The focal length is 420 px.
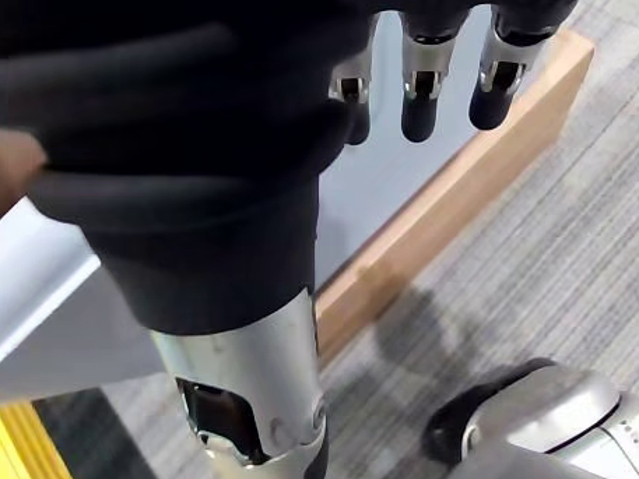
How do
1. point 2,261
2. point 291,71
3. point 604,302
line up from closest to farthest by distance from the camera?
point 291,71 < point 2,261 < point 604,302

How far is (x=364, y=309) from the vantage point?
1.733ft

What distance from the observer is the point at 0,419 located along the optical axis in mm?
507

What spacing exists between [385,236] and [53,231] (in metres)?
0.335

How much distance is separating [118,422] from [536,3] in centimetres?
77.9

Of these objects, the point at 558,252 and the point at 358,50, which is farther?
the point at 558,252

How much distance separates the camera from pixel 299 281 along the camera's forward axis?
77 mm

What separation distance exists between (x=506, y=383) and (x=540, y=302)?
0.111m

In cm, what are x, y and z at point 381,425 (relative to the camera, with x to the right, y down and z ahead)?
(8.2, 24.4, 56.0)

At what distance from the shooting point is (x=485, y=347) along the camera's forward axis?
0.535m

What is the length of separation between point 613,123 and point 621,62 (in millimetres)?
96

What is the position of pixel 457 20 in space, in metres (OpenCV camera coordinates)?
(0.028, -0.044, 0.082)

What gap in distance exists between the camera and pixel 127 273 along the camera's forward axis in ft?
0.214

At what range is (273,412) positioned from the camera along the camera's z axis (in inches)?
3.16

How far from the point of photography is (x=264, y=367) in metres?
0.076

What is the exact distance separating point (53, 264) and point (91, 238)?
0.083 meters

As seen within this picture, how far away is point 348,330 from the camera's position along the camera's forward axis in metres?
0.545

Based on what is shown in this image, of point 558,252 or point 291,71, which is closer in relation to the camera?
point 291,71

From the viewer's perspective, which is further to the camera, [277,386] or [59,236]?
[59,236]

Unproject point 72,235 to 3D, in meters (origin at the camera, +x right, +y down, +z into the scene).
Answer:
(-0.071, -0.001, 0.129)

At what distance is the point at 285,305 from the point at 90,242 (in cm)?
3.1

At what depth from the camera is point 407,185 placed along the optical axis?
0.394 meters

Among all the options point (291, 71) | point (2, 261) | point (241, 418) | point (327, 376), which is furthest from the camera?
point (327, 376)
